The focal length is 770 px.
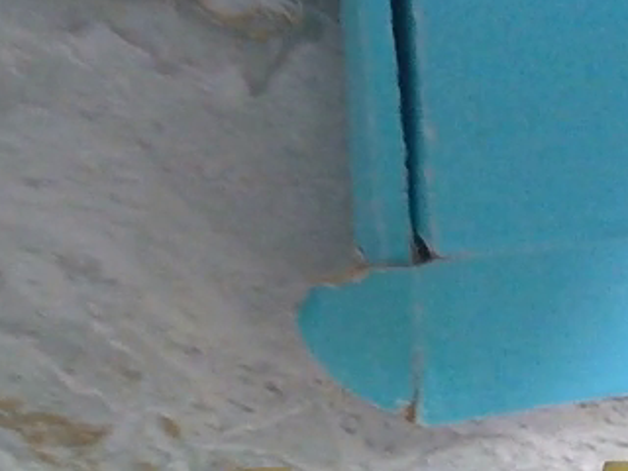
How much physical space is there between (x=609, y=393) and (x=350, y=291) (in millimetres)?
47

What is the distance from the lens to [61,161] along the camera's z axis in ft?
0.454

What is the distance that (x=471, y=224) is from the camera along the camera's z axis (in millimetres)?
118

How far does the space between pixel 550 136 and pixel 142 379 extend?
0.083 meters

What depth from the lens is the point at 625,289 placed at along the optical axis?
0.400ft

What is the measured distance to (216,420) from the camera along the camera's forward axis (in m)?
0.147

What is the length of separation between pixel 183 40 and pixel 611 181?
7.8 cm

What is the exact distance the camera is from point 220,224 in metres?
0.143

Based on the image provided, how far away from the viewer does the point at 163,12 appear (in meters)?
0.138

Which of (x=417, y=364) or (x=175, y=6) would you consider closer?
(x=417, y=364)

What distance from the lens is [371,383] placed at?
121 mm

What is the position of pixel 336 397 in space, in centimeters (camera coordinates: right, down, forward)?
(0.5, 3.1, 15.0)

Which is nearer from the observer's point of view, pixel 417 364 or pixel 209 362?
pixel 417 364

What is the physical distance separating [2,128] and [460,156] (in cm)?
7.6

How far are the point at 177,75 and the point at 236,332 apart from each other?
0.155ft

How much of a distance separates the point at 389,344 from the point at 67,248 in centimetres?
5.9

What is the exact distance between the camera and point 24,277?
0.140 metres

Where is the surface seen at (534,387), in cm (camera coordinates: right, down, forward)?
(3.6, 2.5, 12.1)

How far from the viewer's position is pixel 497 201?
11.9 centimetres

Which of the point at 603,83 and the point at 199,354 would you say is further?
the point at 199,354

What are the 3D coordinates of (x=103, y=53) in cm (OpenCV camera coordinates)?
(-3.6, -3.1, 13.8)
